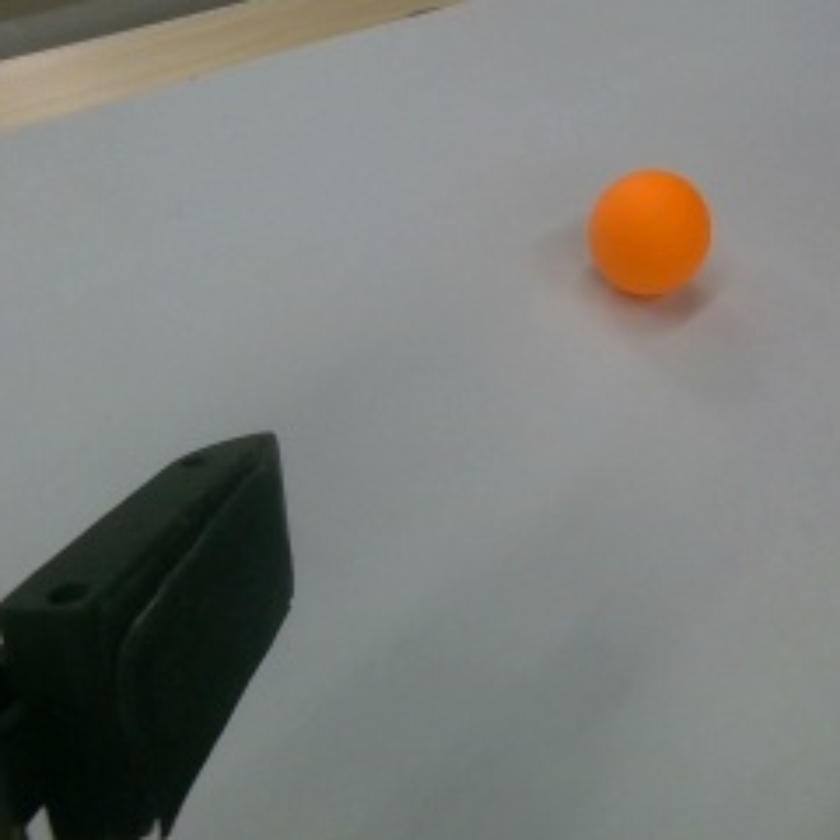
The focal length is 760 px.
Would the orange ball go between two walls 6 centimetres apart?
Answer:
yes
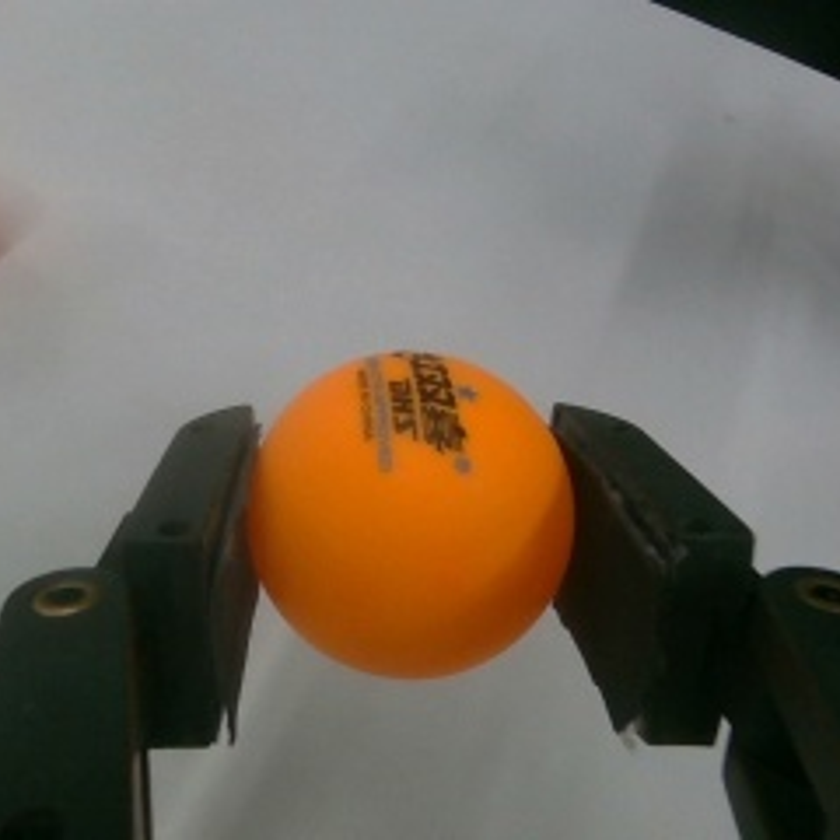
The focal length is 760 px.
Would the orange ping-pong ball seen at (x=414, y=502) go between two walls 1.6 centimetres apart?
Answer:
no
